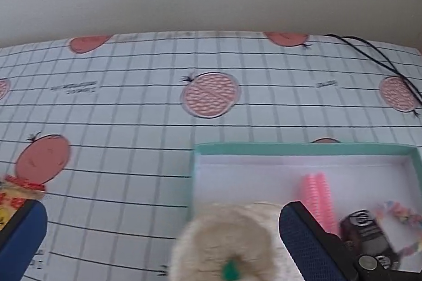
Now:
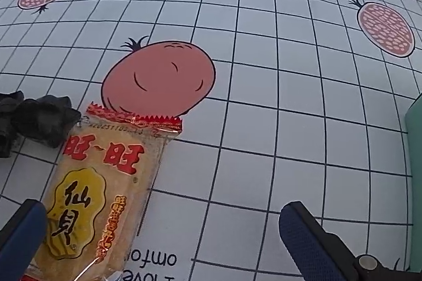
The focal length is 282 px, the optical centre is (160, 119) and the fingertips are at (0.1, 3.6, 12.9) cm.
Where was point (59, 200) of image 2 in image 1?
out of view
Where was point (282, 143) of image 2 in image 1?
[99, 192]
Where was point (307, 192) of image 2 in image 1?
[109, 218]
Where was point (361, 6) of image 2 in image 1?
[191, 81]
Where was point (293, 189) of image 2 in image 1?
[101, 217]
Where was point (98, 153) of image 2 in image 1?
[7, 201]
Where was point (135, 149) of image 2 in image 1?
[23, 199]
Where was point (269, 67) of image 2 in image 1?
[102, 146]
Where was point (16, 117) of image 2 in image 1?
out of view
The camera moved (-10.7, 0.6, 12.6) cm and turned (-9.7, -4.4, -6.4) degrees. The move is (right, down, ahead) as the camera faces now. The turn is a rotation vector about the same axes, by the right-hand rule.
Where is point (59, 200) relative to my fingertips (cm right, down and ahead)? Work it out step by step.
In image 1: out of view, so can't triangulate
Depth ≈ 11.5 cm
Right of the camera ≈ -4.5 cm
Down from the camera ≈ 3.6 cm
From the fingertips = (right, down, depth) − fingertips = (-4.5, 3.6, 11.5) − (0.1, 3.6, 12.9) = (-4.6, 0.0, -1.4) cm
Between the fingers? maybe
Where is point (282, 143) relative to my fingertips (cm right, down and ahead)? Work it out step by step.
In image 1: (99, 192)
Lens distortion: too large to triangulate
Depth ≈ 13.9 cm
Right of the camera ≈ 6.5 cm
Down from the camera ≈ 1.2 cm
From the fingertips = (right, down, depth) − fingertips = (6.5, 1.2, 13.9) − (0.1, 3.6, 12.9) = (6.4, -2.4, 1.0) cm
Between the fingers? no
